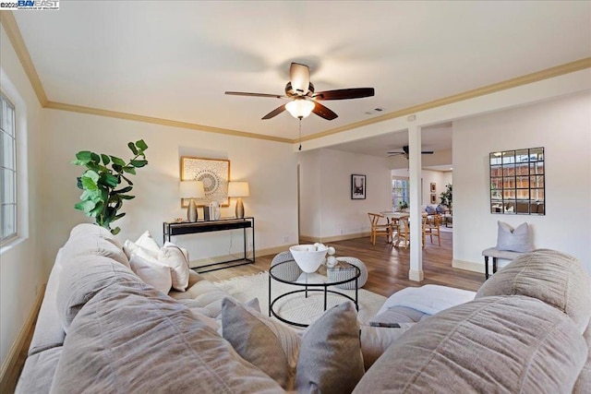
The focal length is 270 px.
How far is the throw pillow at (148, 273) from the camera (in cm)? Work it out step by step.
Endpoints: (129, 259), (172, 283)
Actual size ~ 35.3 cm
Apparent size = sqrt((172 - 129)**2 + (283 - 259)**2) = 49 px
Depth = focal length * actual size / apparent size = 270 * 35.3 / 49 = 194.5 cm
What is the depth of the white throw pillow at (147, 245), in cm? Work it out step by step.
Endpoints: (139, 236), (159, 253)
Actual size ~ 21.3 cm
Apparent size = sqrt((159 - 139)**2 + (253 - 236)**2) = 26 px
Depth = focal length * actual size / apparent size = 270 * 21.3 / 26 = 221.2 cm
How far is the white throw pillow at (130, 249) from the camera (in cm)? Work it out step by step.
Endpoints: (125, 240), (132, 254)
Actual size ~ 12.2 cm
Apparent size = sqrt((132 - 125)**2 + (254 - 240)**2) = 16 px
Depth = focal length * actual size / apparent size = 270 * 12.2 / 16 = 205.9 cm
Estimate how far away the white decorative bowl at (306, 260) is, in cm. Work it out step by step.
Endpoints: (289, 250), (328, 250)
Actual size ~ 35.3 cm
Apparent size = 328 - 289 = 39 px
Depth = focal length * actual size / apparent size = 270 * 35.3 / 39 = 244.4 cm
